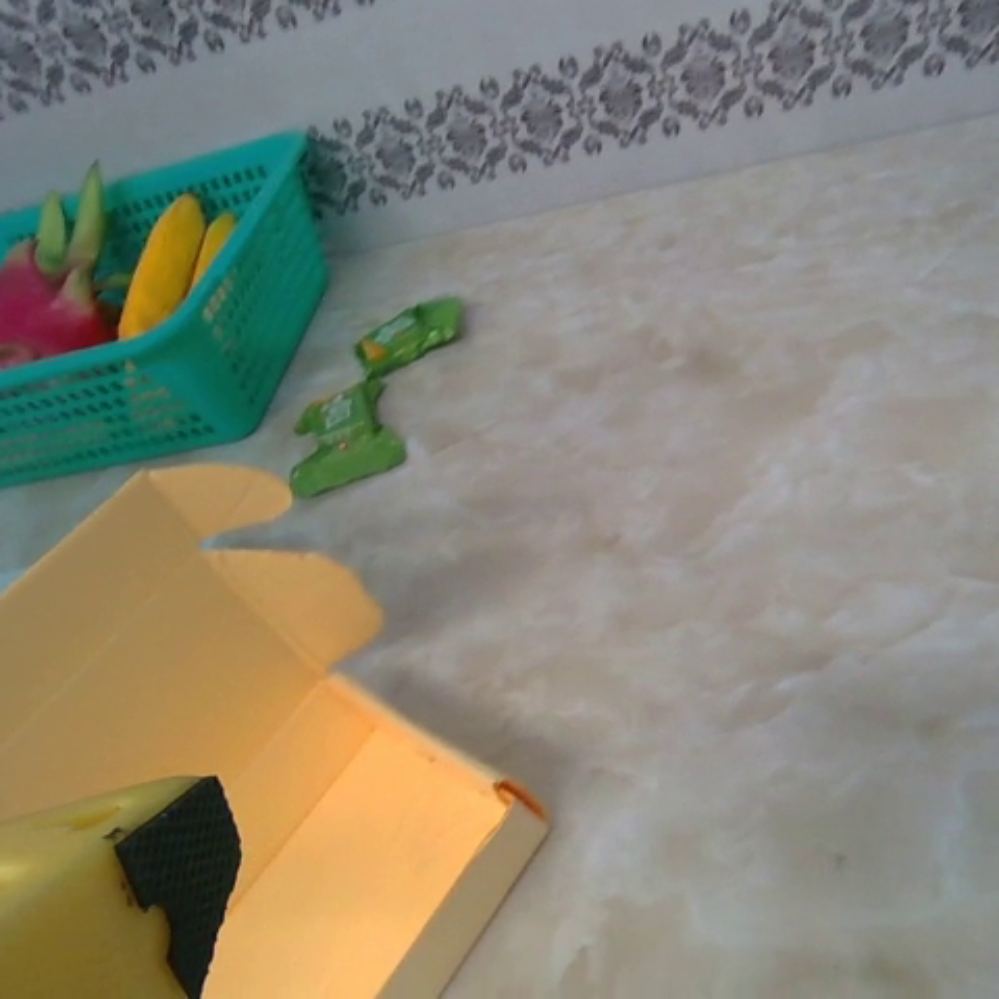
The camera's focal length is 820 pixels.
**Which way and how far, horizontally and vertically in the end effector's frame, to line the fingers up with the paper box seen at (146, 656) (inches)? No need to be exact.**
Go 6 in left and 3 in down.

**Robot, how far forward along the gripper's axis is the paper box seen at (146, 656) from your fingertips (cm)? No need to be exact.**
Looks like 14 cm.

